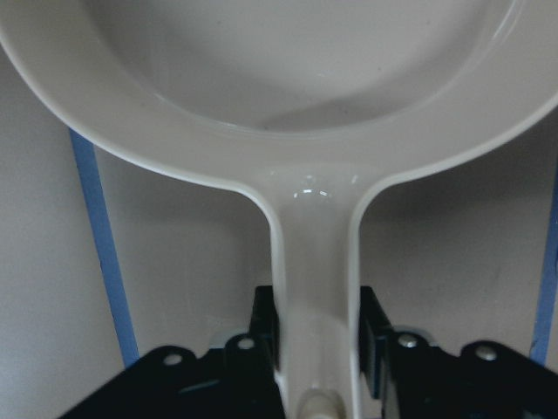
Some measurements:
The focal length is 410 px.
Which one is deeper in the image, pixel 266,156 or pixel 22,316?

Pixel 22,316.

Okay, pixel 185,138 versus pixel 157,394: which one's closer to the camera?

Pixel 157,394.

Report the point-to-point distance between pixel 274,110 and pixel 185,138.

4.4cm.

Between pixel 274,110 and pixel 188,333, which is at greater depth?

Pixel 188,333.

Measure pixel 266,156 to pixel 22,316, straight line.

17.0cm.

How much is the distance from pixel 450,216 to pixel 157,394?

17.1cm.

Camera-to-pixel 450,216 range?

21.4cm.

